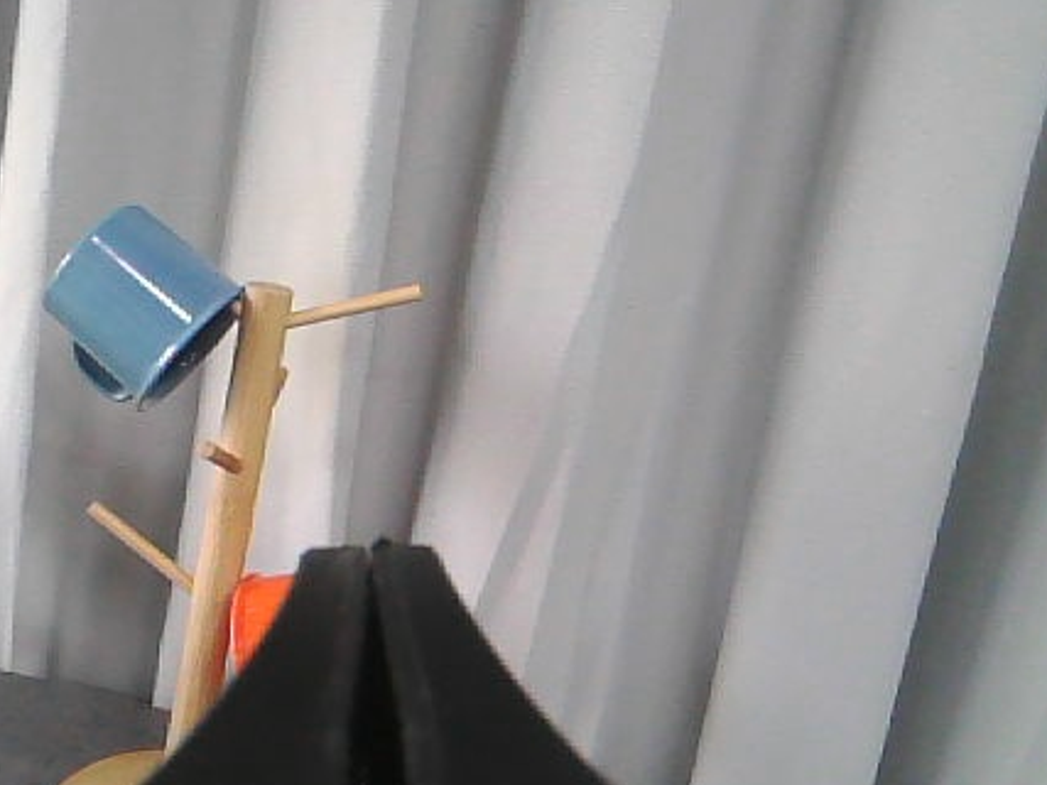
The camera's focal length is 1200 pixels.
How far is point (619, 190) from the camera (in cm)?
60.4
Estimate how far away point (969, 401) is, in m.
0.593
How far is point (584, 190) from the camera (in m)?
0.609
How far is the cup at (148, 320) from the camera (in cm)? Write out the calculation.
Physical size: about 7.7 cm
Edge pixels: (66, 254), (200, 362)
Size in pixels = sqrt((200 - 66)^2 + (362 - 254)^2) = 172 px
Depth = focal length * physical size / size in pixels = 1200 * 7.7 / 172 = 53.7 cm
